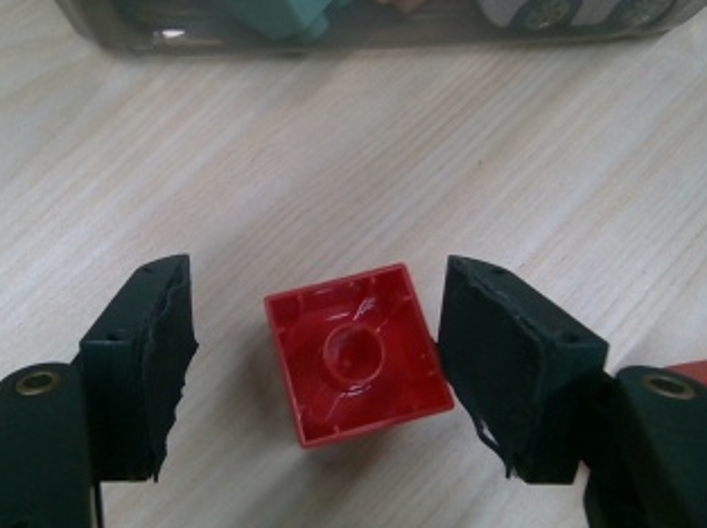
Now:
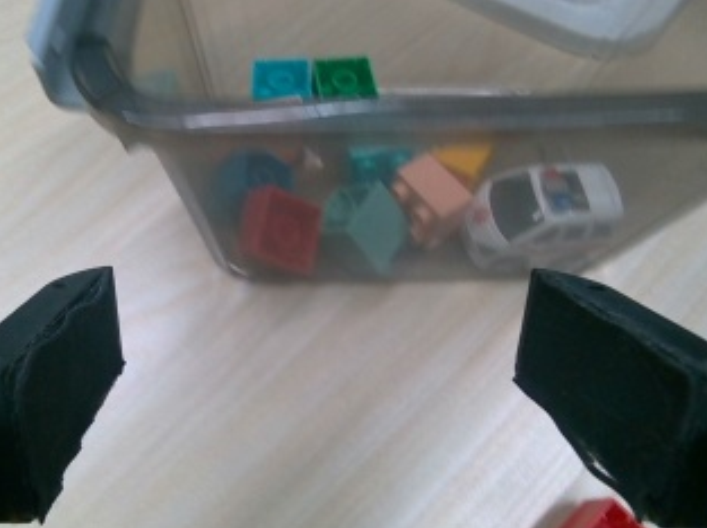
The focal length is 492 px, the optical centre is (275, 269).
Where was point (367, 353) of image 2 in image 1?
[314, 159]
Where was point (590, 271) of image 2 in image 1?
[668, 32]
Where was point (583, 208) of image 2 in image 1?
out of view
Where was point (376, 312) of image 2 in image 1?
[330, 100]
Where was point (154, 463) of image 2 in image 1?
out of view
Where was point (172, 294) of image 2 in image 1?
[13, 85]
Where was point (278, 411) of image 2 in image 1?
[172, 249]
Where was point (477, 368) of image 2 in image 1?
[488, 177]
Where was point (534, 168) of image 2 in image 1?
out of view
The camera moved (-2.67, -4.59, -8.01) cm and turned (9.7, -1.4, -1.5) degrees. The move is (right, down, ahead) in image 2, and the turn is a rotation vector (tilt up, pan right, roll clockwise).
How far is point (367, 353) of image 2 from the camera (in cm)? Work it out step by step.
Same point in image 1: (314, 159)
Lens distortion: small
With the camera's turn undone = (314, 159) rotated by (-9.7, 1.4, 1.5) degrees = (327, 245)
Shift in y = 245 - 353 = -108 px
Pixels from centre = 245 - 269 = -24 px
Depth = (focal length × move down - pixels from centre × move ahead) / shift = (492 × (-4.59) - (-24) × (-8.01)) / (-108) = (-2258.28 - 192.24) / (-108) = -2450.52 / (-108) = 22.7 cm
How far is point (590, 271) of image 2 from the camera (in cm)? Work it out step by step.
Same point in image 1: (668, 32)
Lens distortion: small
With the camera's turn undone = (668, 32) rotated by (-9.7, 1.4, 1.5) degrees = (668, 134)
Shift in y = 134 - 271 = -137 px
Pixels from centre = 134 - 269 = -135 px
Depth = (focal length × move down - pixels from centre × move ahead) / shift = (492 × (-4.59) - (-135) × (-8.01)) / (-137) = (-2258.28 - 1081.35) / (-137) = -3339.63 / (-137) = 24.4 cm
